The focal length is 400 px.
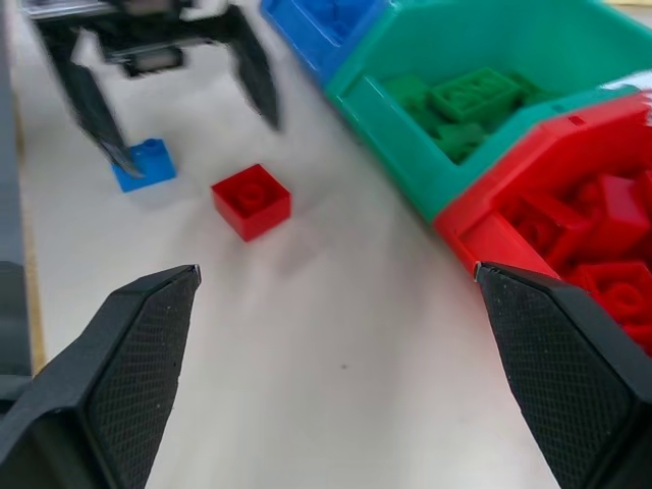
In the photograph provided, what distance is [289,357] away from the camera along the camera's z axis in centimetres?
18.9

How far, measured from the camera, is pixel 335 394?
17.9 cm

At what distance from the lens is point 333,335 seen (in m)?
0.196

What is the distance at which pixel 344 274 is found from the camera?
21.7 centimetres

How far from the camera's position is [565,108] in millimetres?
187

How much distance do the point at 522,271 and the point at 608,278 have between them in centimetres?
12.5

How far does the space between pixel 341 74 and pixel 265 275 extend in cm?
13.6

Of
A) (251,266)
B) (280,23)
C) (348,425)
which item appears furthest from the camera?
(280,23)

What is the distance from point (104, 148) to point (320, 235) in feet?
0.390

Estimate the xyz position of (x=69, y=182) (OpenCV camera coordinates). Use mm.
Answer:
(-148, -36, 235)

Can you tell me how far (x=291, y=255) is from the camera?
0.224 metres

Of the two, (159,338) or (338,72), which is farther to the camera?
(338,72)

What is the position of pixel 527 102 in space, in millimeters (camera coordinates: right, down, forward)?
(150, -103, 289)

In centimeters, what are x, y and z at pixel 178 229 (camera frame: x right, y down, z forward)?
(-8.1, -0.8, 22.8)

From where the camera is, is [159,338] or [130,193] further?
[130,193]

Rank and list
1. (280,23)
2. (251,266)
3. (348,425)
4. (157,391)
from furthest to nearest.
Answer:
(280,23)
(251,266)
(348,425)
(157,391)

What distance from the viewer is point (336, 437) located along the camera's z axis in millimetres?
169

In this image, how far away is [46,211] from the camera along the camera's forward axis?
0.221 metres

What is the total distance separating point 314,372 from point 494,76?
9.69 inches

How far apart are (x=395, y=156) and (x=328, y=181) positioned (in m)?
0.051

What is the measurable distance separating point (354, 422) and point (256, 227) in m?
0.109

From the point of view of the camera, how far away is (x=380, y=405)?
6.99 inches

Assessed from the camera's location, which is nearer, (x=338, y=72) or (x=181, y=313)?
(x=181, y=313)
